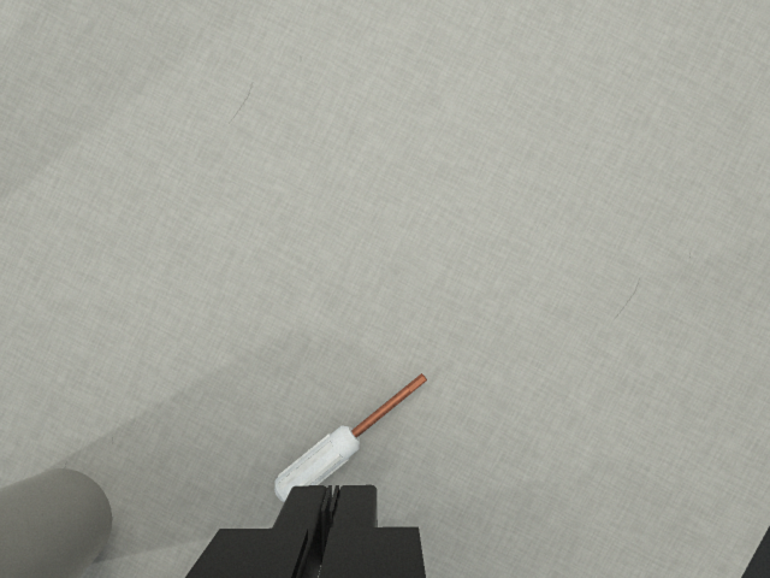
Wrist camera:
### Estimate the camera's range to the screwdriver at (335, 448). In centimetres, please. Number only.
23.3

### How far are the tips of the gripper jaws from point (141, 354) in centimetres? Number only.
15.2

### which direction should the robot hand go, and how much, to face point (132, 207) straight on
In centimetres, please. Number only. Count right and up as positive.
(-11.5, 11.5)

### Is point (276, 155) positioned less than 40 cm from the arm's fingertips? True or false?
true

### Measured only along the gripper's pointing direction, how far away from the fingertips is point (132, 207) in centimetres? Number only.
9.3

### pointing line of jaws within 2 cm of the screwdriver at (335, 448)
True or false?
true

